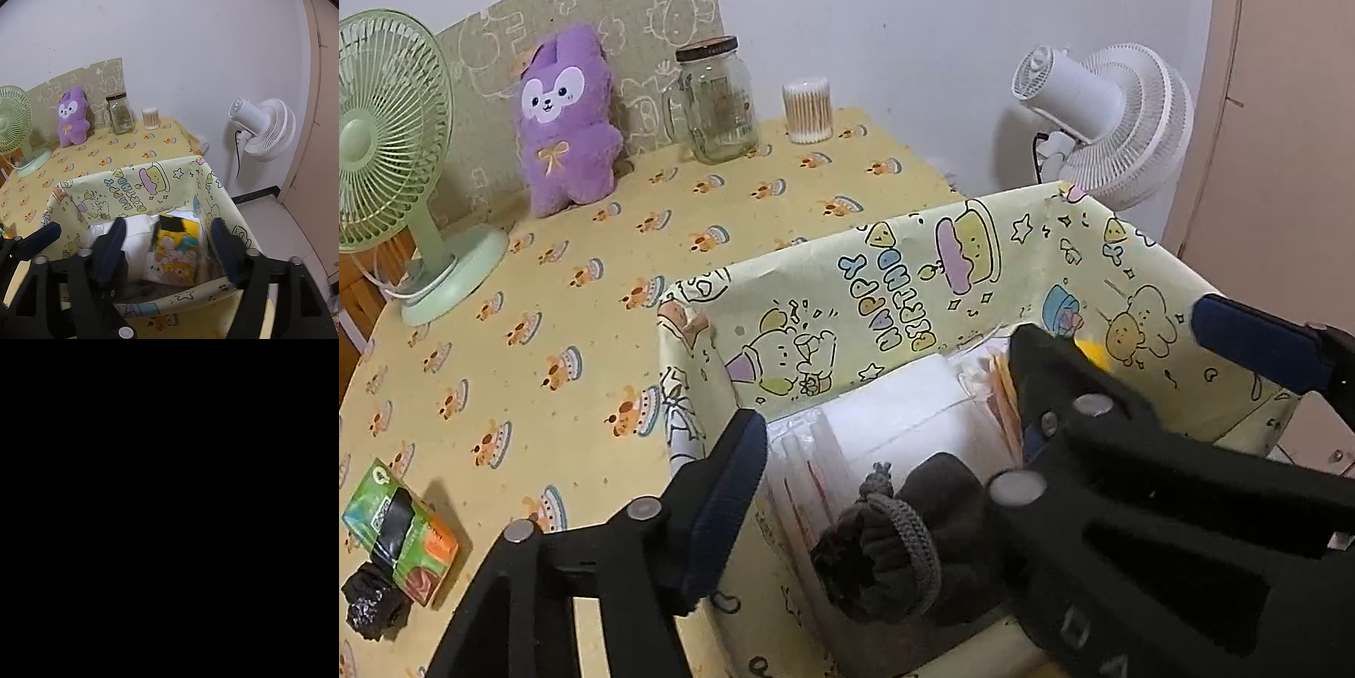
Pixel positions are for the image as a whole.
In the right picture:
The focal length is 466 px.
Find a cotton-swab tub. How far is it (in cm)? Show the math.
Pixel: (809, 109)
Edge pixels: (785, 116), (833, 107)
Apparent size = sqrt((833 - 785)^2 + (116 - 107)^2) = 49 px
Physical size: about 5.6 cm
Depth = focal length * physical size / apparent size = 466 * 5.6 / 49 = 53.3 cm
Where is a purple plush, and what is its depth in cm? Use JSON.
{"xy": [568, 125], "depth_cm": 39.6}
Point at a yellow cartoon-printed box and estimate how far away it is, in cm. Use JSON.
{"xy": [889, 253], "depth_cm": 18.8}
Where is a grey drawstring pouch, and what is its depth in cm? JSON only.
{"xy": [911, 539], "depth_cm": 10.9}
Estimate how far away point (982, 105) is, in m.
0.733
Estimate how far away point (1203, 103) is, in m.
0.875
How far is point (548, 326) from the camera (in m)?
0.289
